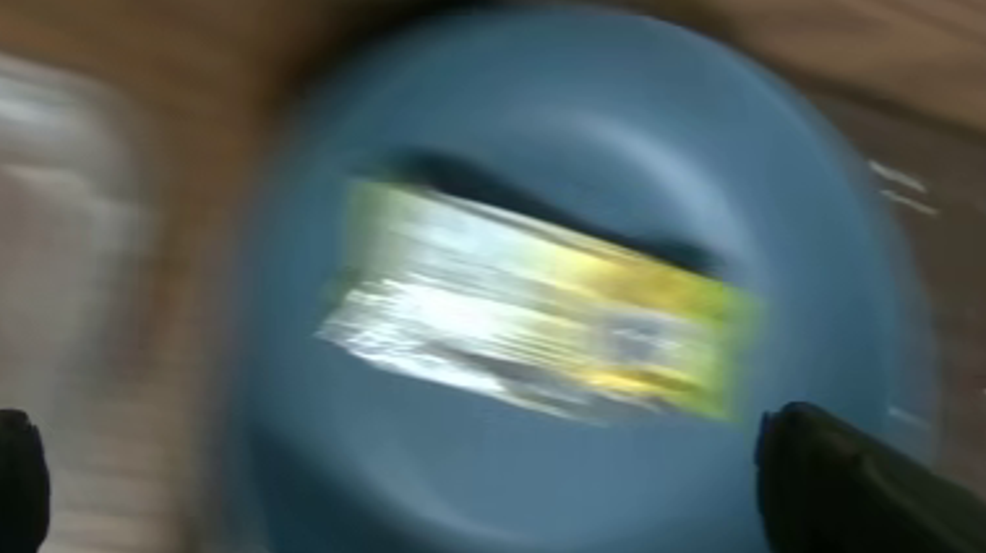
**Question:** Quick one: is the wrapper under 8 centimeters wide?
**Answer:** Yes.

**Question:** Could you tell me how long the wrapper is in the real world in centimetres?
**Answer:** 13.4

**Question:** What is the distance between the camera and the wrapper in centimetres?
**Answer:** 25.4

**Question:** Checking: how far is the plate from my camera right now in centimetres?
**Answer:** 27.7

